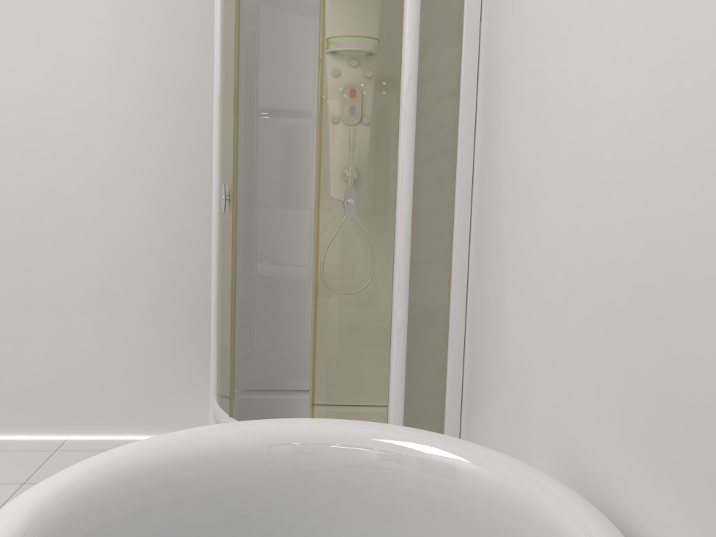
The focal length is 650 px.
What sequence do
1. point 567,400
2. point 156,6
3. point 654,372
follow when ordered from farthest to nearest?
point 156,6 → point 567,400 → point 654,372

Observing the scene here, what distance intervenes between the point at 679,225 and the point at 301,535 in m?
0.93

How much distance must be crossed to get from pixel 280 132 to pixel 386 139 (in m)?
0.96

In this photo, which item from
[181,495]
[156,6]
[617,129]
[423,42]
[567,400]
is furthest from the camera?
[156,6]

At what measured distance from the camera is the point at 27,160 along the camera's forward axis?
2838mm

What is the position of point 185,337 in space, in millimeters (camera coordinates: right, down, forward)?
(-791, 316, 2977)

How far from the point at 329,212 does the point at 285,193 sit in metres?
0.87

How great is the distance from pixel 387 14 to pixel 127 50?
1368mm

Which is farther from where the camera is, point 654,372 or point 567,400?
point 567,400

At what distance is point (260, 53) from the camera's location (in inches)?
112

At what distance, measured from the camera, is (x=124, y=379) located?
9.75 feet

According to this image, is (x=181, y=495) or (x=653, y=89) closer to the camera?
(x=653, y=89)

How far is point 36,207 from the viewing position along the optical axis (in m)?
2.86

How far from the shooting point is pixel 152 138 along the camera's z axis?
113 inches

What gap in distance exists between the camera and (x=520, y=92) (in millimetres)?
1683

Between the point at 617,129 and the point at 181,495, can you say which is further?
the point at 181,495

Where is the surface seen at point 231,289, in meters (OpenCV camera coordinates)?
(-0.46, 0.08, 2.38)

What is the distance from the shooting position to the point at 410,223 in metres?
2.08

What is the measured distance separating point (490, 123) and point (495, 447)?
948 mm

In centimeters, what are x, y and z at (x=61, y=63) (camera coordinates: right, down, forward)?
(-128, -89, 281)

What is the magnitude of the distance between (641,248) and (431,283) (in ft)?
3.58

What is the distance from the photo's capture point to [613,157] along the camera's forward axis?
117 centimetres

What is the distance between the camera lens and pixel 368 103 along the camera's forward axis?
6.73ft
